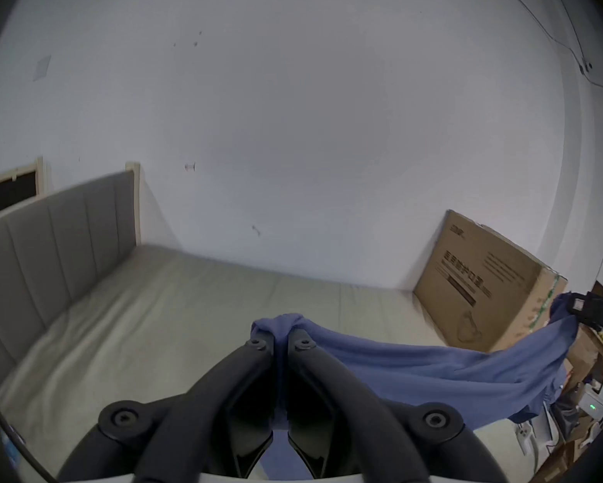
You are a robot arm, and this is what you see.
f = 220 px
(1) Let me know whether the spot at pixel (297,137) is farther from the camera than 50 centimeters. Reply YES or NO.
Solution: YES
(2) What is the true 3D distance from the spot at pixel (297,137) to the spot at pixel (405,192)?
Solution: 54.8 centimeters
(3) How far is the spot at pixel (123,75) from me, looking through this camera?
Solution: 57.7 centimeters
(4) I want the one farther from the camera, the spot at pixel (145,273) or the spot at pixel (405,192).
Solution: The spot at pixel (405,192)
(5) I'd like the distance from the camera to the spot at pixel (394,109).
Solution: 77.5 centimeters
